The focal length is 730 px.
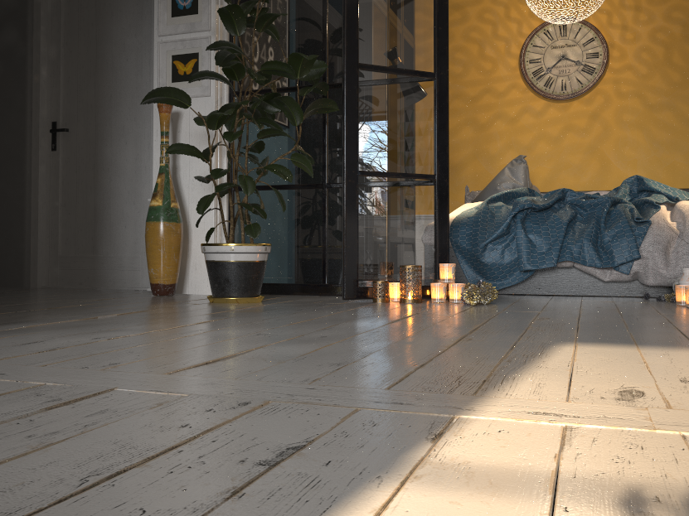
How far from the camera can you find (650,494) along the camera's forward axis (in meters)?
0.79

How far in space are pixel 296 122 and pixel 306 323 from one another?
157 cm

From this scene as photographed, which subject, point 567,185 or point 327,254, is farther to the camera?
point 567,185

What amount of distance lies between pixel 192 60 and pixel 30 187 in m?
1.64

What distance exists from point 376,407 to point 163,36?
12.3 feet

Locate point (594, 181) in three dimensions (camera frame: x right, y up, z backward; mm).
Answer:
(2121, 651, -6301)

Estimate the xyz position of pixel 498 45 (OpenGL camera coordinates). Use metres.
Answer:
(1.38, 1.90, -6.53)

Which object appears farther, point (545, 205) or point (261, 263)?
point (545, 205)

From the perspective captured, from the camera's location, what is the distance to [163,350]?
6.19 ft

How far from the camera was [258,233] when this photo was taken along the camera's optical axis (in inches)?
143

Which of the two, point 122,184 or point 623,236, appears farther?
point 122,184

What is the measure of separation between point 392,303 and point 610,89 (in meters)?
3.69

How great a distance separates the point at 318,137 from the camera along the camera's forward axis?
13.9 feet

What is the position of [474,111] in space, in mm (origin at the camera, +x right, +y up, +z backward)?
(1171, 1323, -6608)

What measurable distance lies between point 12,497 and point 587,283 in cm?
392

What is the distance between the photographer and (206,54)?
4293 millimetres

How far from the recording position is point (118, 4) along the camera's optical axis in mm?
4933

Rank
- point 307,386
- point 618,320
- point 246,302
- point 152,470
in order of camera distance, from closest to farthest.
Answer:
point 152,470 < point 307,386 < point 618,320 < point 246,302

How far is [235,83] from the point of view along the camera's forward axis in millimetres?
4415

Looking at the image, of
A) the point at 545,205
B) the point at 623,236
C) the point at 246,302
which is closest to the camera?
the point at 246,302

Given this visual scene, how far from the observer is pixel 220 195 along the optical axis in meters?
3.85

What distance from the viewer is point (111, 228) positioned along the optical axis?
16.3ft

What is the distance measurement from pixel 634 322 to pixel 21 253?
4.06m
